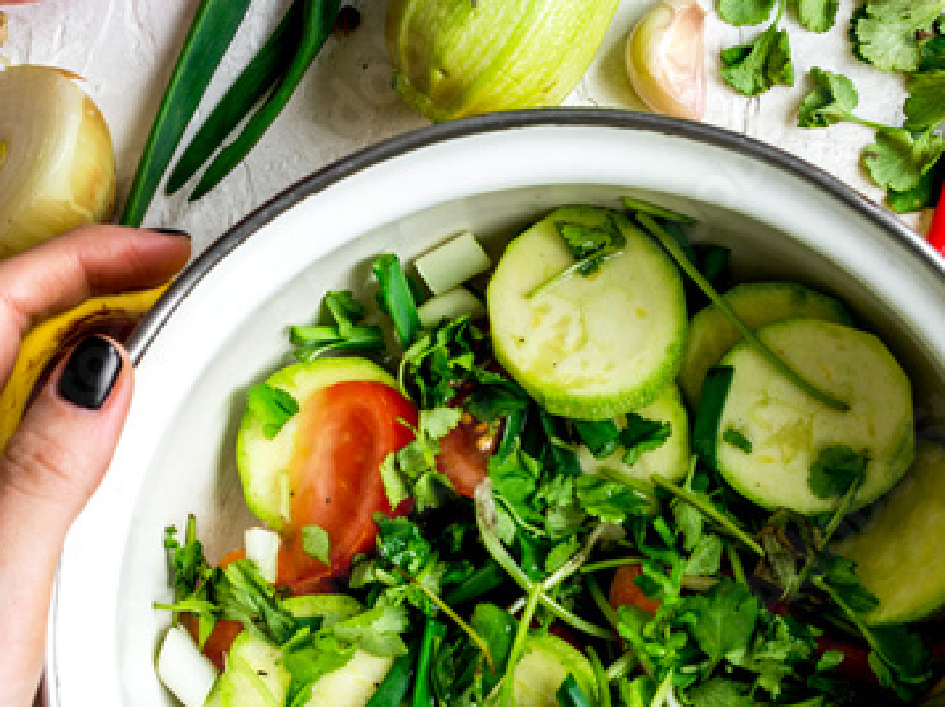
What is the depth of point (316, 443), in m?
0.58
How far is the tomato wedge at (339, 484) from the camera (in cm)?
59.1
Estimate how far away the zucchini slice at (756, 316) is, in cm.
58.6
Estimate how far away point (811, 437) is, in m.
0.58
